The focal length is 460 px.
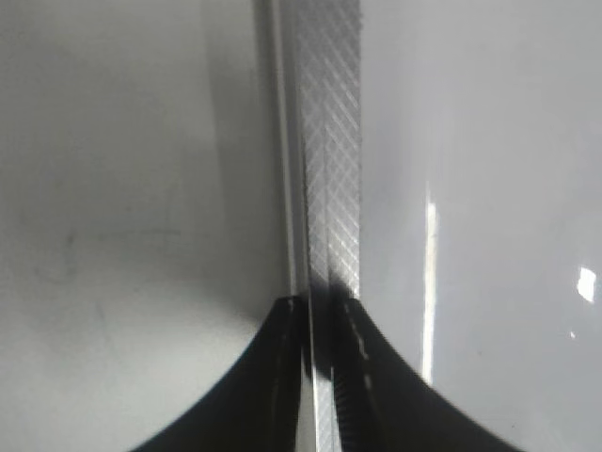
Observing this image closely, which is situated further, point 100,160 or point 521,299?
point 521,299

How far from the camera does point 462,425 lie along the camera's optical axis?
0.07 metres

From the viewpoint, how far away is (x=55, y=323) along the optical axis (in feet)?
0.36

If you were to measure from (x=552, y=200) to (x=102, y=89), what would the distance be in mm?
131

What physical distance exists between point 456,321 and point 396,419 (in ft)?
0.28

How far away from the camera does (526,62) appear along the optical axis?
0.13m

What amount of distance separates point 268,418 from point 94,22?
0.08 m

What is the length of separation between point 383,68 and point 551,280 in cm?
9.8

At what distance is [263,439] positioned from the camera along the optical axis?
64 millimetres

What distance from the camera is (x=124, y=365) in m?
0.12

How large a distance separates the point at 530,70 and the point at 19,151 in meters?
0.13

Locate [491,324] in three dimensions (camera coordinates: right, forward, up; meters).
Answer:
(0.063, 0.154, -0.037)

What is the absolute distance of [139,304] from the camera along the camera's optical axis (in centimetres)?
11.6

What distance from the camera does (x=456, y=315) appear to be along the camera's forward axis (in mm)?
147

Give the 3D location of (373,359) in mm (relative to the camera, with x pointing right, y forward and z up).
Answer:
(14, 88, -28)

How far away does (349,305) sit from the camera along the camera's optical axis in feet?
0.37

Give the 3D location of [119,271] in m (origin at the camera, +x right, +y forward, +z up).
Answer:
(-0.044, 0.112, -0.015)

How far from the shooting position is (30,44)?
0.09 meters

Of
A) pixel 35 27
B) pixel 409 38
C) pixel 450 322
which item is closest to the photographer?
pixel 35 27

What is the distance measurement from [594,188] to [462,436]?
0.396 feet

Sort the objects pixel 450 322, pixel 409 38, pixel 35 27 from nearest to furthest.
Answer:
pixel 35 27 → pixel 409 38 → pixel 450 322

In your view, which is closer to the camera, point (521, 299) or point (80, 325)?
point (80, 325)

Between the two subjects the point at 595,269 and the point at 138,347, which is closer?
the point at 138,347
